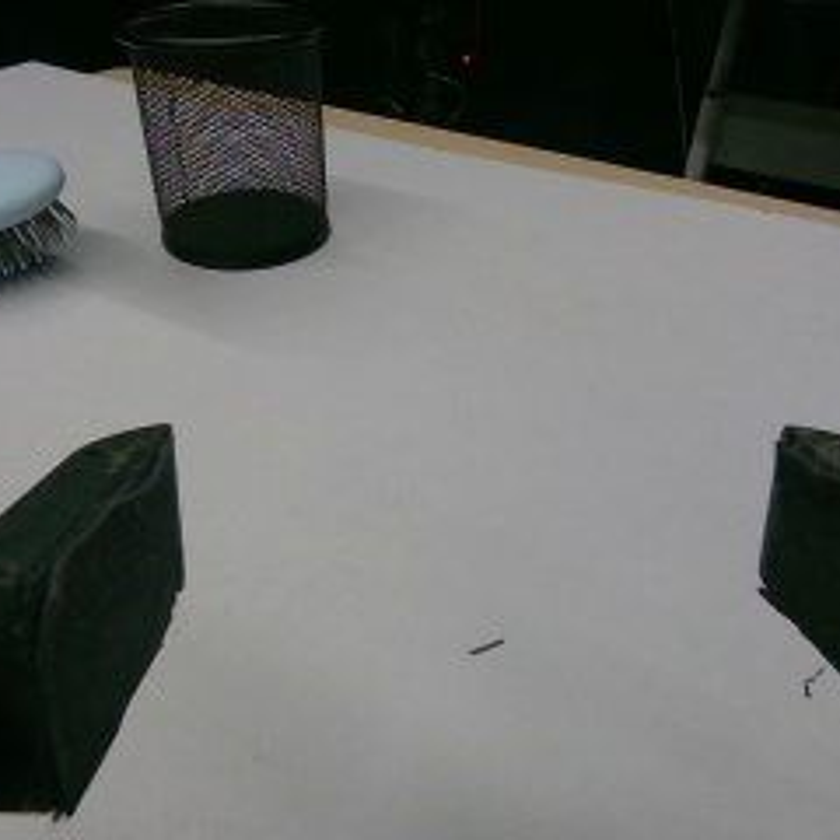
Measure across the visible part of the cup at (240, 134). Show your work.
Real span ~ 7.5 cm
Edges: (145, 138), (320, 131)
Span in pixels = sqrt((320 - 145)**2 + (138 - 131)**2) = 175 px
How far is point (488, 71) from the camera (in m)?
1.945
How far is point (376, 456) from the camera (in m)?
0.250
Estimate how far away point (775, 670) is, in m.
0.188
